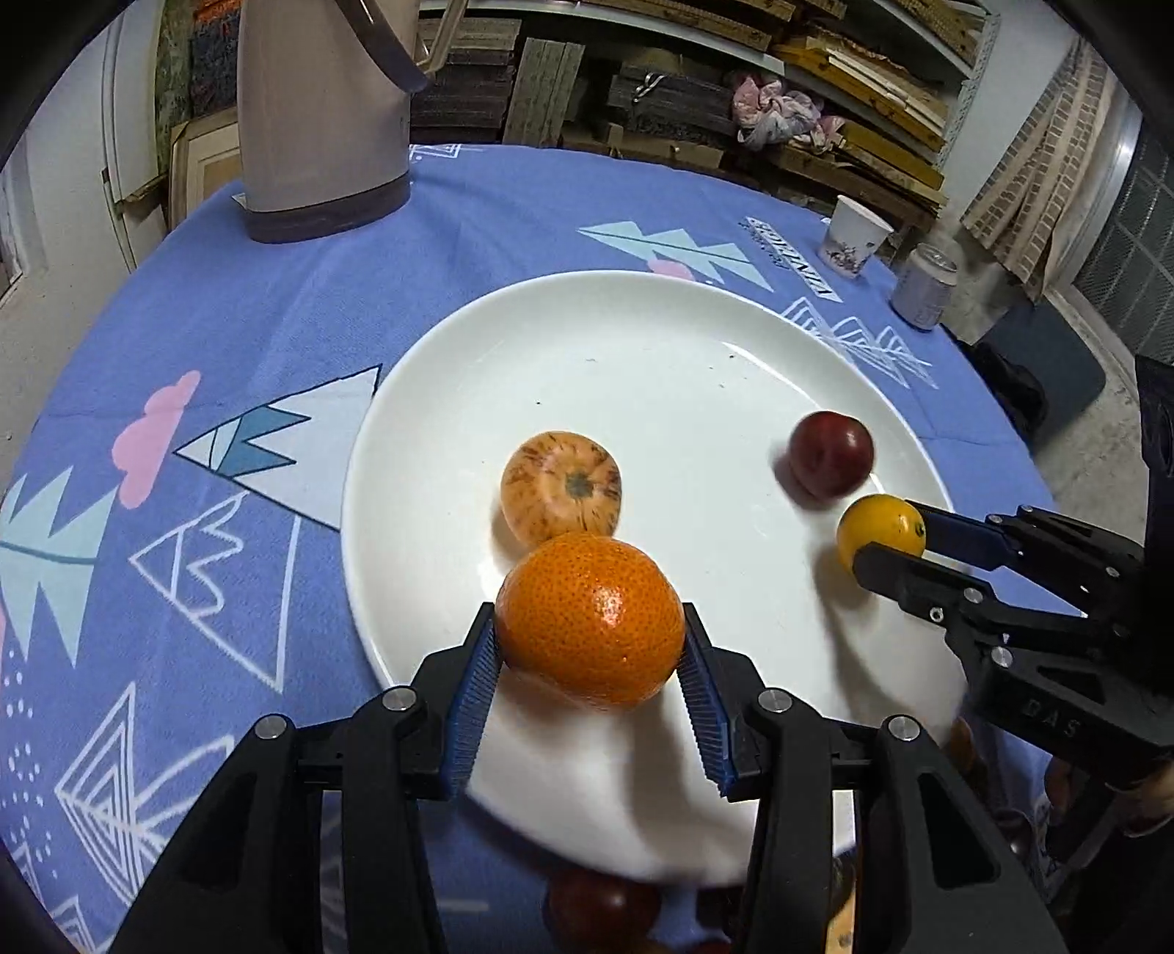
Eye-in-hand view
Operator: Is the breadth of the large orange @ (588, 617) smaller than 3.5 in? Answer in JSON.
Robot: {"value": true}
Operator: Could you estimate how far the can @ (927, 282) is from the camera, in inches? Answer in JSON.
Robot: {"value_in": 13.6}
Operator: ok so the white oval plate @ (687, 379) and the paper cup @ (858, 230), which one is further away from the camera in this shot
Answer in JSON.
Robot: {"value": "paper cup"}
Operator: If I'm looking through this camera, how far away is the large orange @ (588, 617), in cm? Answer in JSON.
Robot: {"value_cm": 9.1}
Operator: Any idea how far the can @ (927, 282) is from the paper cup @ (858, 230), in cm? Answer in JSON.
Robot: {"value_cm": 9.6}
